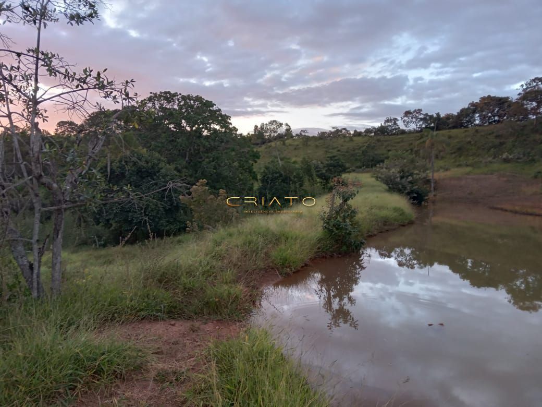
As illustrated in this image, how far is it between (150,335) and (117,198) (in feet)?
4.98

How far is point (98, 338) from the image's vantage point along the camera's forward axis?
305 centimetres

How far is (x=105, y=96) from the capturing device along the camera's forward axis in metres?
3.30

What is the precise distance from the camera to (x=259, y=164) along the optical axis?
97.5 feet

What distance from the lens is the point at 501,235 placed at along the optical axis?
40.6 feet

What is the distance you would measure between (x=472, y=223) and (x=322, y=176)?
8.36 meters

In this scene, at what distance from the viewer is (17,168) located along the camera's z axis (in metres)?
4.81

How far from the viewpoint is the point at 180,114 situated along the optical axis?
603 inches

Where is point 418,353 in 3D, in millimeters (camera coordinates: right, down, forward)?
(1849, 1875, 4289)

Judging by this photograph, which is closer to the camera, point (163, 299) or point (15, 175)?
point (15, 175)

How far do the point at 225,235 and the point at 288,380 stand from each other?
5.01m

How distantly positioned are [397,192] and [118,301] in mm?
19146

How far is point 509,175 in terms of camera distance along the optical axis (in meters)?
23.5

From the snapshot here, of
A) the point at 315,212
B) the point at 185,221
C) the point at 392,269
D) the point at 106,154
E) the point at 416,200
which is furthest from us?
the point at 416,200

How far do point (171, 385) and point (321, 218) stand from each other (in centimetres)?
686

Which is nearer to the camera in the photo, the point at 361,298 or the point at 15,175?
the point at 15,175

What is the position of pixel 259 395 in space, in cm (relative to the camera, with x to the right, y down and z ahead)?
(-8, 142, 253)

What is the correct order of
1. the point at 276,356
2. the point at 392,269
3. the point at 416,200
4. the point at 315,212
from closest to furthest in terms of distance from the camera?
the point at 276,356, the point at 392,269, the point at 315,212, the point at 416,200

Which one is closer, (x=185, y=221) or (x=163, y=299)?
(x=163, y=299)

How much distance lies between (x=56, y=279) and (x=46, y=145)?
1.51 m

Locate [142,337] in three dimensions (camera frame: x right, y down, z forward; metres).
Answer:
(-1.33, 1.39, 3.56)

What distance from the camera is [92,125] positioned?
3.50 m

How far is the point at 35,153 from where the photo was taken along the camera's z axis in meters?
3.18
